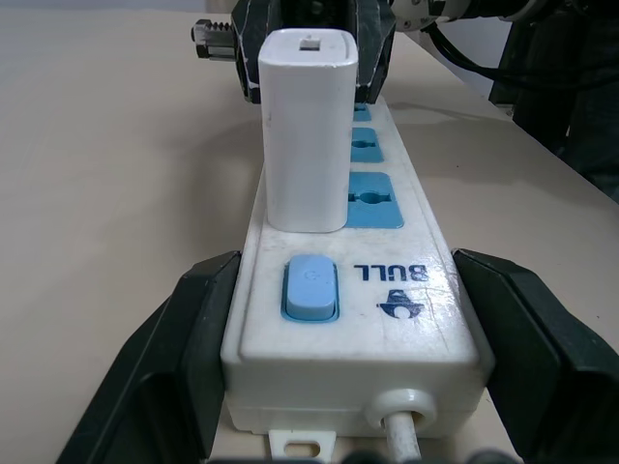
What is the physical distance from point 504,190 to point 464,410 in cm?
15.2

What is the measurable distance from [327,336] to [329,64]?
5.7 centimetres

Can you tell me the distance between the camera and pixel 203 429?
0.224ft

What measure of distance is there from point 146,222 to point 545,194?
19.9 centimetres

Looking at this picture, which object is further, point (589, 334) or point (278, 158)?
point (278, 158)

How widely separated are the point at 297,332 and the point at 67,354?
0.236ft

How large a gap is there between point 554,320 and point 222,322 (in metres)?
0.06

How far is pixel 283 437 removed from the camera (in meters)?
0.09

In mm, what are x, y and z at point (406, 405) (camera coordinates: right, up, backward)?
(20, -36, -78)

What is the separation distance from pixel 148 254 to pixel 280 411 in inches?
3.23

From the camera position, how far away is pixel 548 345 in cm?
6.3

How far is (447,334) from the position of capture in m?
0.08

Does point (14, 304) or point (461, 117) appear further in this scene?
point (461, 117)

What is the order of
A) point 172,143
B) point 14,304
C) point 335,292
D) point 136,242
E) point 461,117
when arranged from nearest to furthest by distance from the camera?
1. point 335,292
2. point 14,304
3. point 136,242
4. point 172,143
5. point 461,117

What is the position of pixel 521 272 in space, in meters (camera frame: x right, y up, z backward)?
(0.044, -0.008, -0.080)

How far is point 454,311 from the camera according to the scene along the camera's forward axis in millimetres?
84

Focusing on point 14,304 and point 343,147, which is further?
point 14,304

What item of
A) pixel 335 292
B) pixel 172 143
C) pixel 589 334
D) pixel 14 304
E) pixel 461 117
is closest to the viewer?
pixel 589 334

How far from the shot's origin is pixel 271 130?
8.8 cm

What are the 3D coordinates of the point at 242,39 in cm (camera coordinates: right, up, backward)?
(-1.9, 5.5, -10.7)

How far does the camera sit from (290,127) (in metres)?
0.09

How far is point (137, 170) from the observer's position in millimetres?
185

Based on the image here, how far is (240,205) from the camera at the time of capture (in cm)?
16.9
